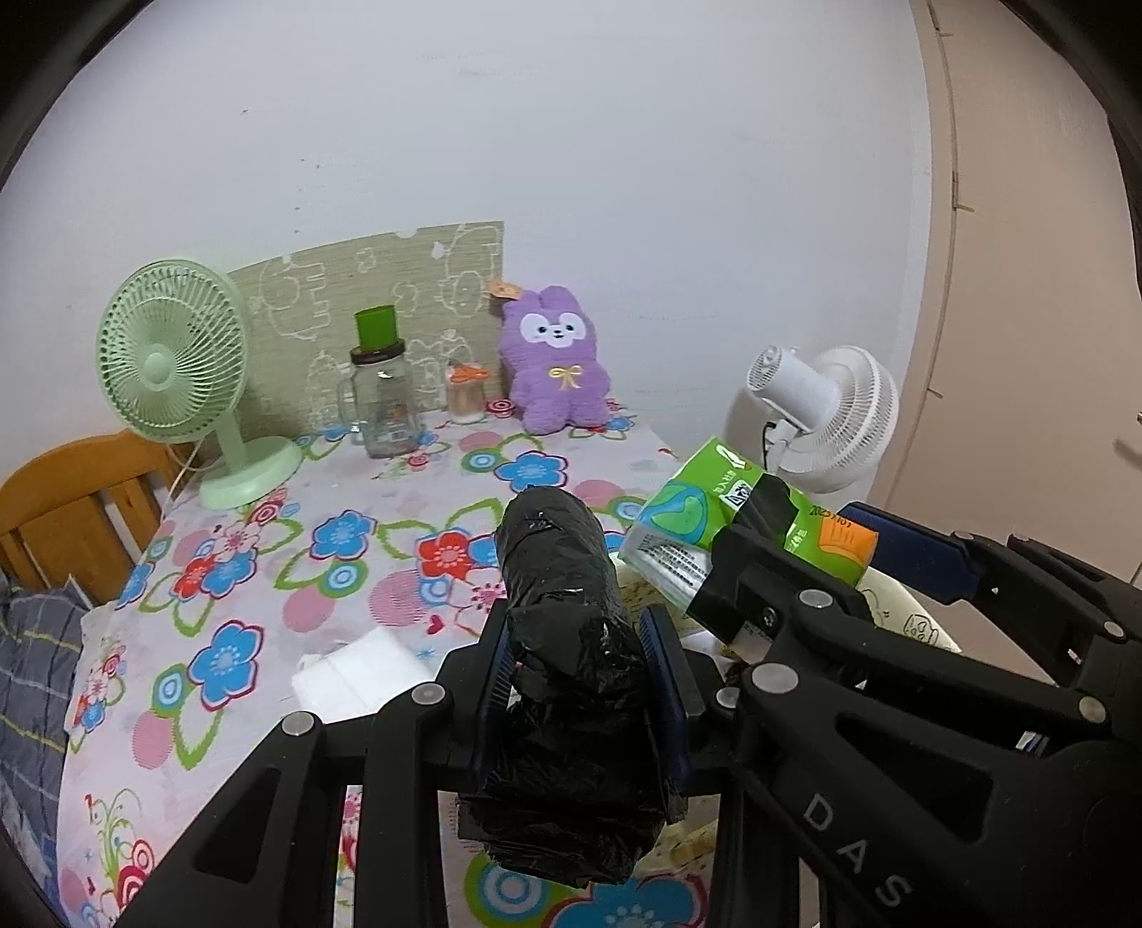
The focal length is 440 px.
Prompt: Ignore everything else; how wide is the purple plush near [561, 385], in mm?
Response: 119 millimetres

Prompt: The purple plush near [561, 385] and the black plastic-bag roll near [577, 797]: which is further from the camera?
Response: the purple plush

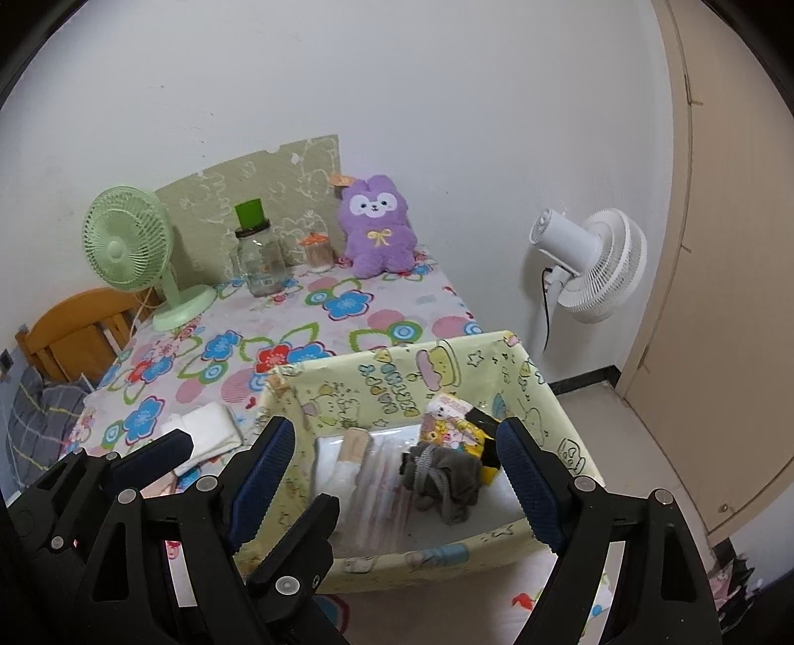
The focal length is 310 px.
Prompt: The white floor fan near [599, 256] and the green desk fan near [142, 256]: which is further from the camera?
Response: the white floor fan

